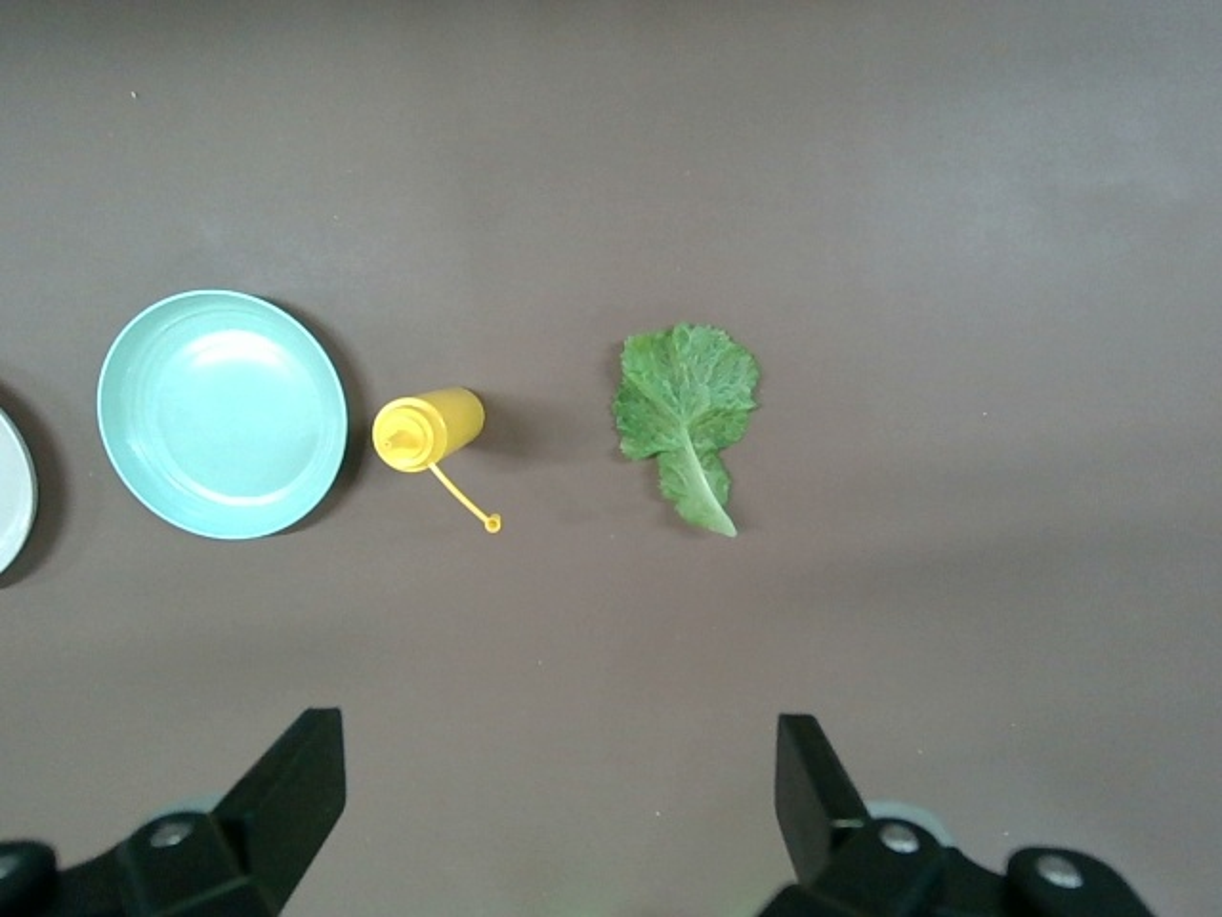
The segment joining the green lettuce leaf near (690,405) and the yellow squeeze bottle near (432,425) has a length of 214 mm.
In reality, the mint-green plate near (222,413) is 201 mm wide.
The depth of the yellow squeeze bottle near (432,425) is 461 mm.
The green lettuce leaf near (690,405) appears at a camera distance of 585 mm.
